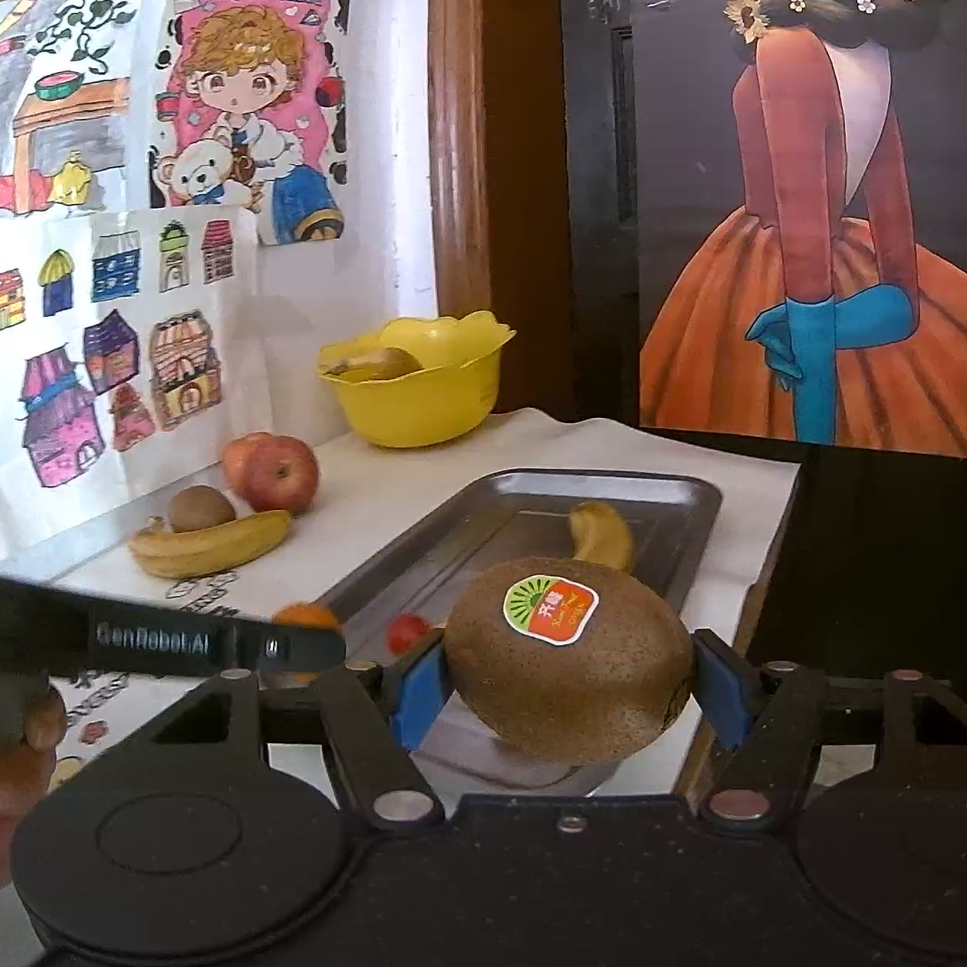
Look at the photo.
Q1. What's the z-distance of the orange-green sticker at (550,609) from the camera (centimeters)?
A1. 12.0 centimeters

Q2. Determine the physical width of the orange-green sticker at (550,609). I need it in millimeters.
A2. 19 millimeters

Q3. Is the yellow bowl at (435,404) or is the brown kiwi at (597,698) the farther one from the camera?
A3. the yellow bowl

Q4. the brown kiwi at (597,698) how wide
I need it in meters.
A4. 0.055 meters

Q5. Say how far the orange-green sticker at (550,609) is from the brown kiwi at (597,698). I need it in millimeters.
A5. 21 millimeters

